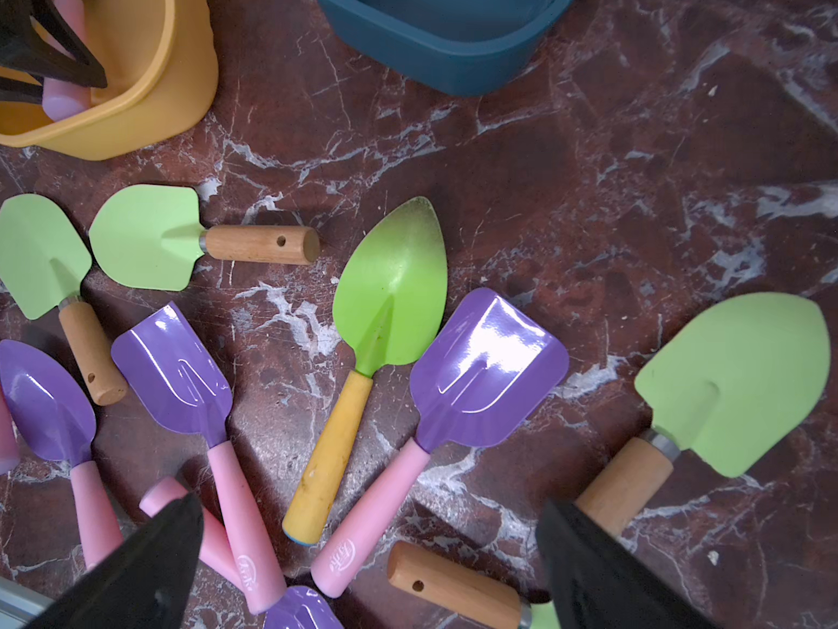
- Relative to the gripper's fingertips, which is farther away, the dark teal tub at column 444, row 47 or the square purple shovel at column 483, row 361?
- The dark teal tub.
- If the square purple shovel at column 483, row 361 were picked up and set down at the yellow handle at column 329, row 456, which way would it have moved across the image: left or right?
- Left.
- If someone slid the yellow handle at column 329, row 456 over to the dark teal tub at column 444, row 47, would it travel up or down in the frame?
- Up.
